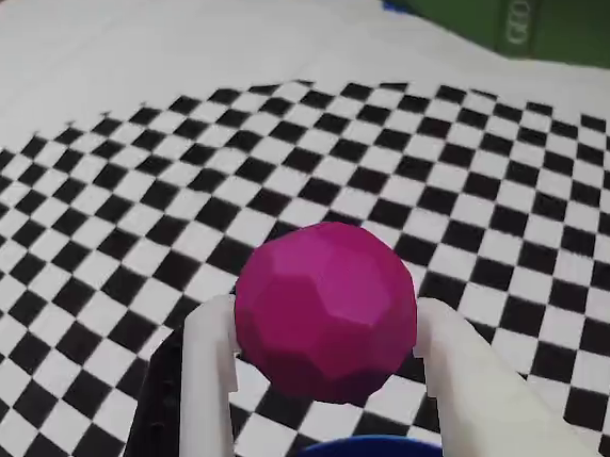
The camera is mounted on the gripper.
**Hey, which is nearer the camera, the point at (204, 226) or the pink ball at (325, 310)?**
The pink ball at (325, 310)

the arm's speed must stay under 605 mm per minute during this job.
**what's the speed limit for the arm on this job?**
the arm has to stay under 605 mm per minute.

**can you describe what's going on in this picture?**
a gripper with two pale fingers is holding a bright pink, faceted ball above a black and white checkered surface. part of something blue with a rounded edge shows at the bottom, and there's a green object at the top right.

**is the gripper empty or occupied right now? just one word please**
occupied

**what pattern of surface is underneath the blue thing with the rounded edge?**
the blue thing is over a black and white checkered surface.

